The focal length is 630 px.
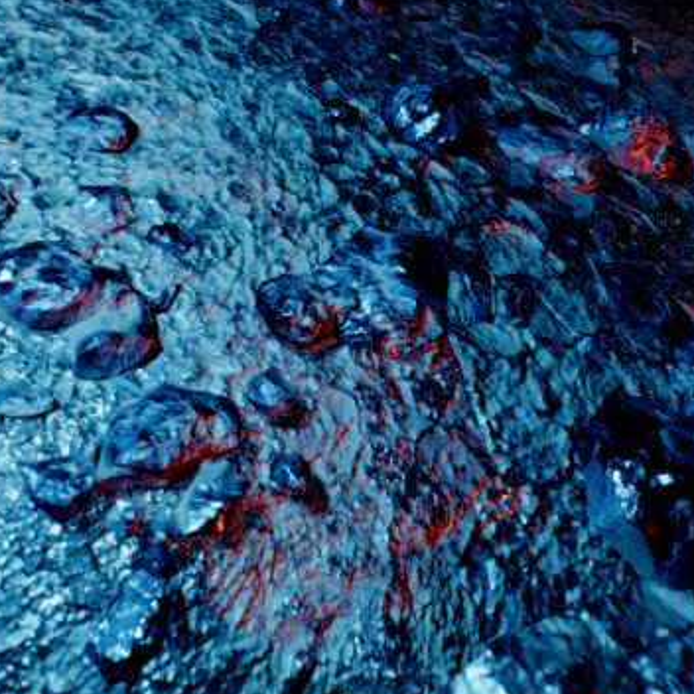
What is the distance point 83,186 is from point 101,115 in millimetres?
193

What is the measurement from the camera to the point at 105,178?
44.9 inches

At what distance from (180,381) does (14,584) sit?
321mm

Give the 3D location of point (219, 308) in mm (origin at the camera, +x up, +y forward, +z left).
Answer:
(72, 1073, 214)

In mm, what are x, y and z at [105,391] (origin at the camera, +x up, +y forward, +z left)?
(-57, 948, 352)

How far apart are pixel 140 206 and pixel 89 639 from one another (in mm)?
679

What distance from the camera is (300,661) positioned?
877 mm

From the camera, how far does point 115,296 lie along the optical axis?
1006 mm

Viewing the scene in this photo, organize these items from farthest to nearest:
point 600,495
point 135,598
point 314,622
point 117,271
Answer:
point 600,495, point 117,271, point 314,622, point 135,598

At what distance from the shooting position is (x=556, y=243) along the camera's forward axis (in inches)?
58.1

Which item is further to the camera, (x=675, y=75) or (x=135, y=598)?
(x=675, y=75)

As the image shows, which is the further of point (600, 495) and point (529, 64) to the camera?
point (529, 64)

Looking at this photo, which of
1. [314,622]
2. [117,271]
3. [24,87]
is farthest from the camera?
[24,87]

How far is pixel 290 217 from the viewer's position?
1235 mm

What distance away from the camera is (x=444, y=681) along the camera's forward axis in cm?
92

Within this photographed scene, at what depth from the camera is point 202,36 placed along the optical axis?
57.3 inches

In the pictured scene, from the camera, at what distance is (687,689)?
0.97 metres

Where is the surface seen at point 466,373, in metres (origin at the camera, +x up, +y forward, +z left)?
(-0.04, 1.17, -0.22)

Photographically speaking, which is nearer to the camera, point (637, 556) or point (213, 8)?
point (637, 556)

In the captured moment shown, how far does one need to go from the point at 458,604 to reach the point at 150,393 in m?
0.53

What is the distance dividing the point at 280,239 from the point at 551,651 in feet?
2.58

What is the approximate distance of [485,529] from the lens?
1050mm

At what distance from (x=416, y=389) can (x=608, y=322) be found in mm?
532
